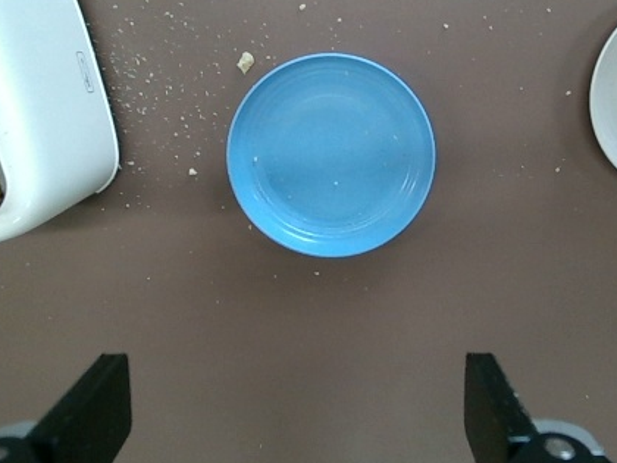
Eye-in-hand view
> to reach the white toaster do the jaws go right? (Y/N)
N
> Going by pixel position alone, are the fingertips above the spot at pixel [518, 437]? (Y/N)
Y.
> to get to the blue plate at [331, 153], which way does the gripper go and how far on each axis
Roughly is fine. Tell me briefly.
0 inches to the right, 1 inch up and 16 inches forward.
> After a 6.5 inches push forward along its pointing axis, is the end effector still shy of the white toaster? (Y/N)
Y
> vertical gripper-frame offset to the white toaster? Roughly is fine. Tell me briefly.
Offset is 4 inches up.
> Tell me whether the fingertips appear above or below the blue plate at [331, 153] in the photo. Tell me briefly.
The fingertips appear below the blue plate at [331, 153] in the photo.
